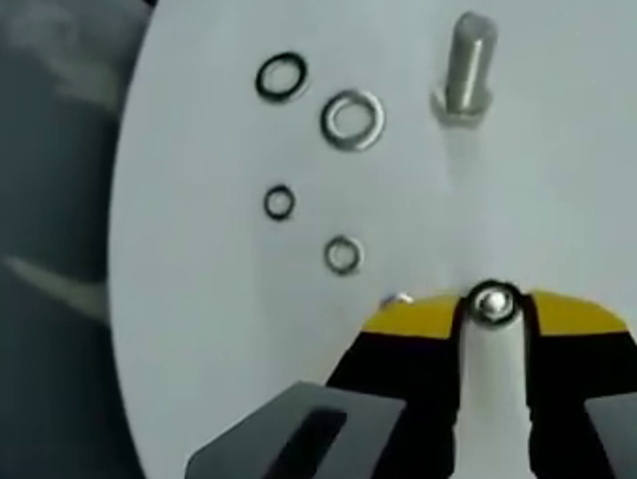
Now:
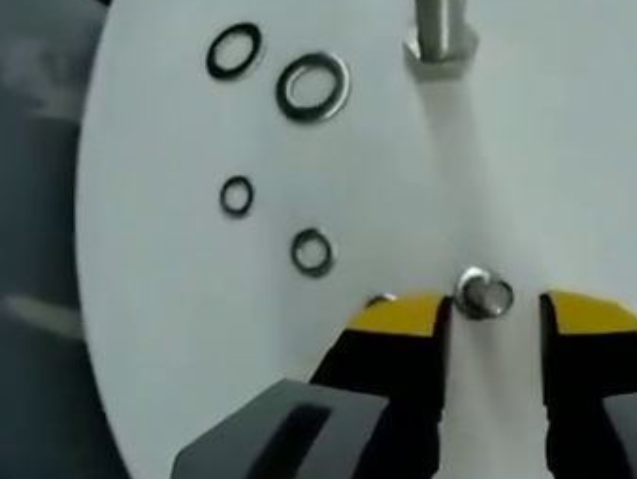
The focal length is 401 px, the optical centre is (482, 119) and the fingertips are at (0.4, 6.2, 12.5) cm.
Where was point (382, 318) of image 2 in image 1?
[397, 321]
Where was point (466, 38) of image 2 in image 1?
[484, 97]
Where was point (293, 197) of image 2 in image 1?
[328, 208]
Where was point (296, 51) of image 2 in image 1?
[338, 86]
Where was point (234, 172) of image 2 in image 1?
[277, 182]
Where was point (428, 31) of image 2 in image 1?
[455, 89]
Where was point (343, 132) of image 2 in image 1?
[377, 161]
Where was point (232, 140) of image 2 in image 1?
[275, 155]
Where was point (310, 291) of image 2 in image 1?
[337, 287]
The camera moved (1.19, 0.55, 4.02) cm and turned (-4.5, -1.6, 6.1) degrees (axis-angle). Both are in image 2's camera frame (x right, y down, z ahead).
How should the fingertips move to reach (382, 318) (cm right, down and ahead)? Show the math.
Same point in image 1: (397, 321)
Lens distortion: too large to triangulate
Estimated depth ≈ 8.6 cm
Right of the camera ≈ -2.4 cm
Down from the camera ≈ 4.8 cm
Offset = (right, down, depth) - fingertips = (-2.4, 4.8, 8.6) - (0.4, 6.2, 12.5) = (-2.8, -1.4, -3.9) cm
Between the fingers? maybe
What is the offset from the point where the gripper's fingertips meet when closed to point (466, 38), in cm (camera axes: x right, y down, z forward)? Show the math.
Same point in image 1: (484, 97)
Lens distortion: small
Corrected for the turn = (484, 97) rotated by (4.5, 1.6, -6.1) degrees = (491, 65)
Parallax in y = 65 - 38 = 27 px
Pixels from centre = 65 - 119 = -54 px
Depth = (focal length · move down - pixels from centre · move ahead) / parallax = (401 · 0.55 - (-54) · 4.02) / 27 = (220.55 - (-217.08)) / 27 = 437.63 / 27 = 16.2 cm
Right of the camera = (x - centre x) · depth / focal length = (466 - 482) · 16.2 / 401 = -0.6 cm
Down from the camera = (y - centre y) · depth / focal length = (38 - 119) · 16.2 / 401 = -3.3 cm
Offset = (right, down, depth) - fingertips = (-0.6, -3.3, 16.2) - (0.4, 6.2, 12.5) = (-1.0, -9.5, 3.7) cm
Between the fingers? no
